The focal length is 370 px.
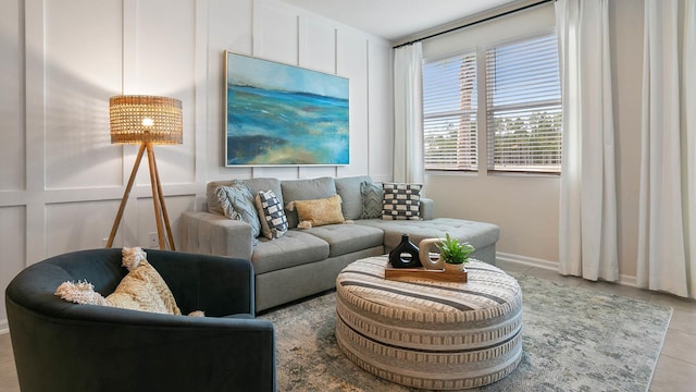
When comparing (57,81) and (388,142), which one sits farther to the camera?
(388,142)

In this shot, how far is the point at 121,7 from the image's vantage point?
2.66 meters

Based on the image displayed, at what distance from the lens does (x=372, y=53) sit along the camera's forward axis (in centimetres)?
462

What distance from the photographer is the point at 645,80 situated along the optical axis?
9.71 feet

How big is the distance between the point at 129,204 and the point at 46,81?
929mm

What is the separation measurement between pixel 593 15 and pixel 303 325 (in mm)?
3489

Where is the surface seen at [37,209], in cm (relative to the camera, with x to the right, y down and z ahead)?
(-196, 9, 237)

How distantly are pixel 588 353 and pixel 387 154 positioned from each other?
10.9 feet

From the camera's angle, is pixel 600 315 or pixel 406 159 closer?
pixel 600 315

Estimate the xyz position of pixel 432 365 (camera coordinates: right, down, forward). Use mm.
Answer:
(380, 763, 1690)

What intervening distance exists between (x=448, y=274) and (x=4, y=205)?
8.66ft

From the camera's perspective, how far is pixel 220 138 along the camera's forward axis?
10.8ft

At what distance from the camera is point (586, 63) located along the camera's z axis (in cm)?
328

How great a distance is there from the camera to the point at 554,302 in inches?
109

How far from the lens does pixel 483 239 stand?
3316mm

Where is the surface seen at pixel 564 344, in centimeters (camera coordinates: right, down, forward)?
(122, 84, 211)

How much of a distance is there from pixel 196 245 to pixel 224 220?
0.38m

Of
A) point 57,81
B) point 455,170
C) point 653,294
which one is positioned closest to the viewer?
point 57,81

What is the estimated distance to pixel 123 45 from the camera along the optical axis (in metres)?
2.68

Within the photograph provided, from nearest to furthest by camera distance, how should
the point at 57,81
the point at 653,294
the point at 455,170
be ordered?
the point at 57,81
the point at 653,294
the point at 455,170

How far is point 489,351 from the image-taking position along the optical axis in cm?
172

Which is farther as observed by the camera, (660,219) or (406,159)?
(406,159)

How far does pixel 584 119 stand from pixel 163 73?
3.53 metres
